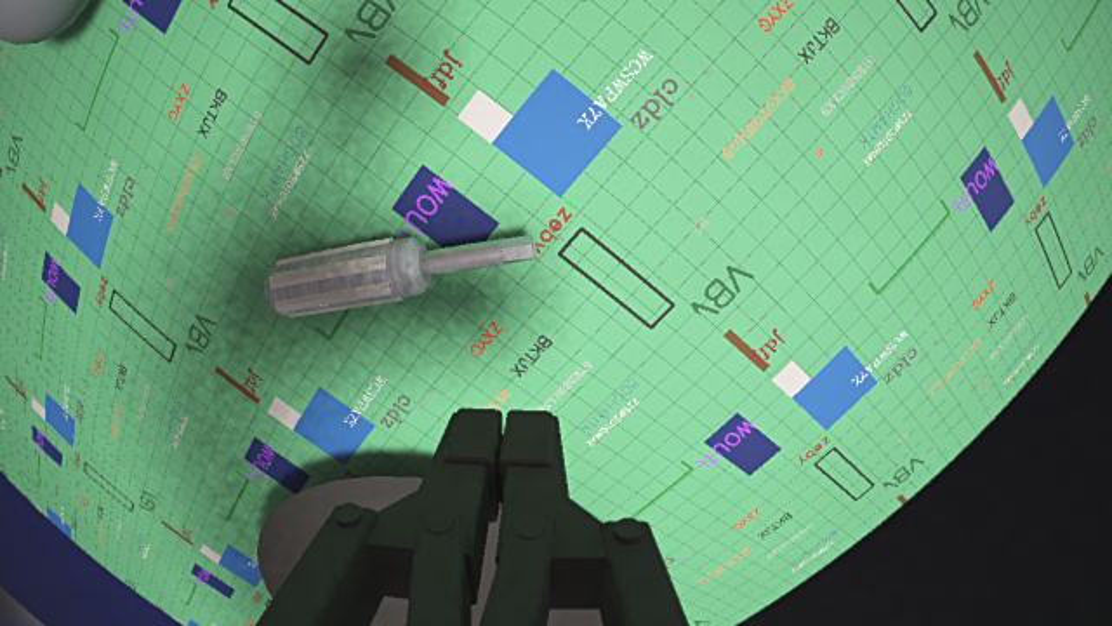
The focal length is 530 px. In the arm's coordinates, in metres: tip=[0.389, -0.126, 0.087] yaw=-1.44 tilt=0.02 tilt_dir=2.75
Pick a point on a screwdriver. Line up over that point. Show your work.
Screwdriver: pixel (377, 272)
Spot straight below the gripper: (528, 299)
Offset right in the image ≈ -0.046 m
Offset up in the image ≈ 0.016 m
Image right, in the arm's axes = (cos(yaw), sin(yaw)) = (cos(-1.44), sin(-1.44)) = (0.130, -0.991)
Image up, in the arm's axes = (-sin(yaw), cos(yaw)) = (0.991, 0.130)
Move = offset right × image right + offset up × image up = -0.046 × (0.130, -0.991) + 0.016 × (0.991, 0.130) = (0.010, 0.048) m
Target = tip + move = (0.389, -0.126) + (0.010, 0.048) = (0.399, -0.078) m
Length of the move = √(0.010² + 0.048²) = 0.049 m
Already lined up (within 0.02 m)? 0.049 ≥ 0.02, so no
